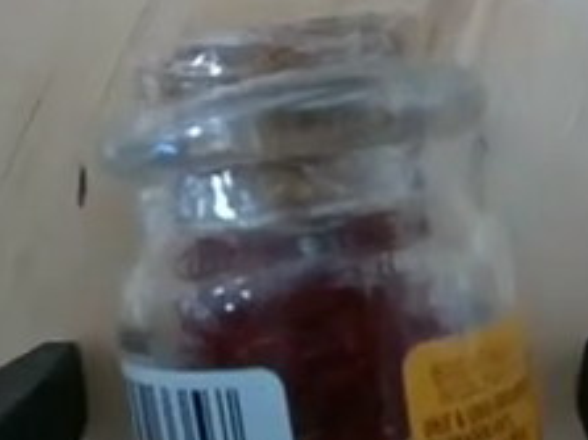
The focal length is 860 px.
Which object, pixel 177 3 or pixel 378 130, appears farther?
pixel 177 3

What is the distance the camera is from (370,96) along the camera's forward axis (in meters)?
0.078

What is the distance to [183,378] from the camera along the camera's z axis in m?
0.076

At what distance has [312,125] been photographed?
7.7 cm

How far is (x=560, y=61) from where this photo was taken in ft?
0.355

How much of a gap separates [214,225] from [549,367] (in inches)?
2.16

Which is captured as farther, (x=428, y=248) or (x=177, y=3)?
(x=177, y=3)

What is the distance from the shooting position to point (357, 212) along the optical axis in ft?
0.251

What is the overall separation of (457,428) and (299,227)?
23 mm

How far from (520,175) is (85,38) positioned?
56 millimetres

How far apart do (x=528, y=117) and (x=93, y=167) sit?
54 mm

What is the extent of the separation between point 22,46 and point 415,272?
5.7cm

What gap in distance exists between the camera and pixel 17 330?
0.104m

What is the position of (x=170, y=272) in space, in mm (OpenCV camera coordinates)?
(-12, 5, 78)

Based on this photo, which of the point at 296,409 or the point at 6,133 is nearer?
the point at 296,409

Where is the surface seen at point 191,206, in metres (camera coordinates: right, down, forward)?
(-0.010, -0.001, 0.078)

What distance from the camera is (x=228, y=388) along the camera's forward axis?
7.5cm

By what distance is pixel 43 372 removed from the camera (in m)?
0.093

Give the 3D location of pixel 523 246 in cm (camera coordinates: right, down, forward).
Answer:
(2.9, 0.3, 10.9)

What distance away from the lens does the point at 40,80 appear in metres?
0.102
